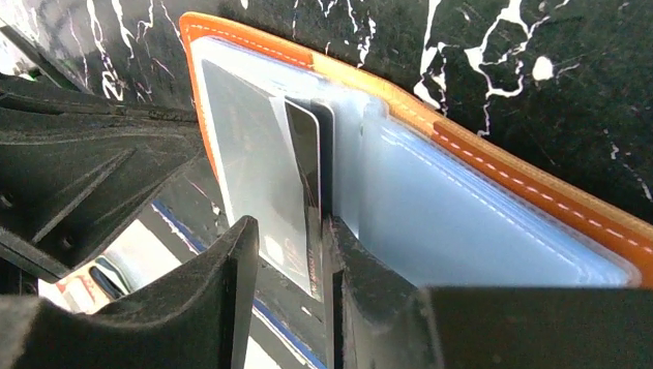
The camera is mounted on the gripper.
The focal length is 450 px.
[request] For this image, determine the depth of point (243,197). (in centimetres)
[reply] 17 cm
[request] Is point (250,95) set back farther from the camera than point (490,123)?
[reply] yes
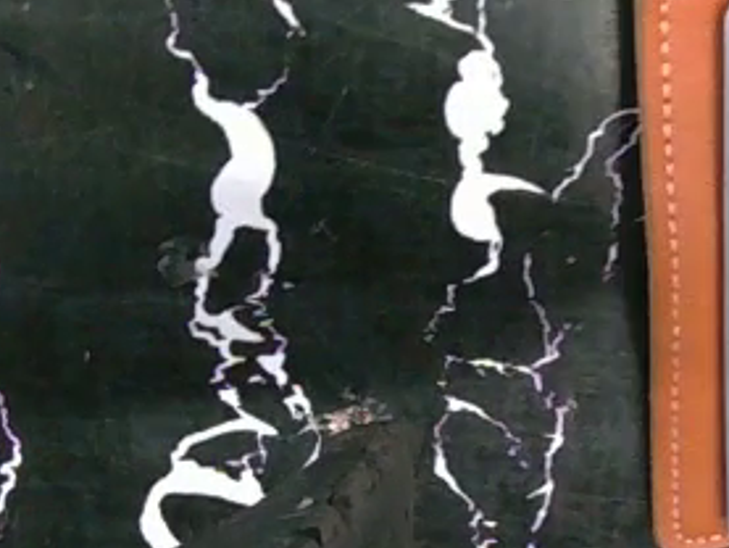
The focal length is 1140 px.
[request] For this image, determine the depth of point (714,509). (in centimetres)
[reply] 19 cm
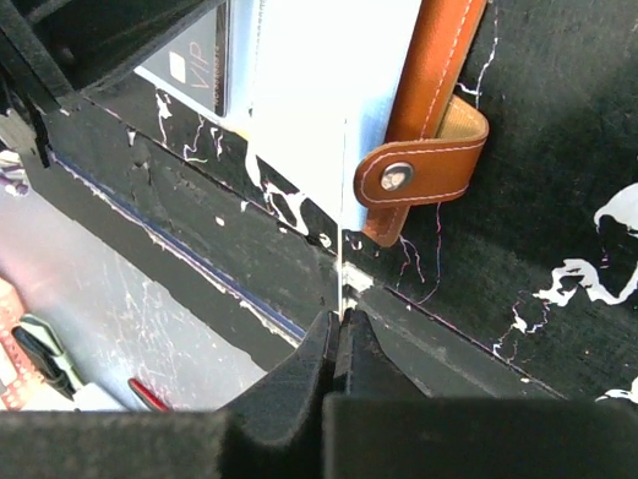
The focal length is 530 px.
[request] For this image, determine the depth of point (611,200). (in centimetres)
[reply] 14 cm
